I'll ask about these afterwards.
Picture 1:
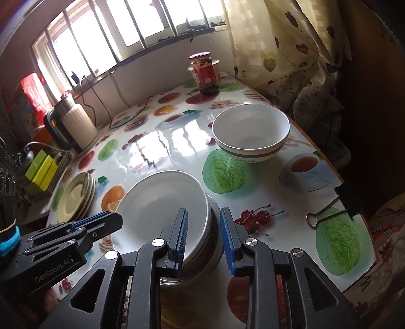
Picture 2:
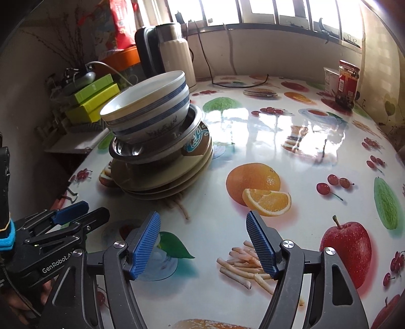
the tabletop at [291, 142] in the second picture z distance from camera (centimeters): 21
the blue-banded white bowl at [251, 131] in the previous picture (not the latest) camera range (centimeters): 24
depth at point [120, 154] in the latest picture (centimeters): 16
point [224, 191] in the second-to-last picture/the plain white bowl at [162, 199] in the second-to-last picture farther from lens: point [224, 191] in the second-to-last picture
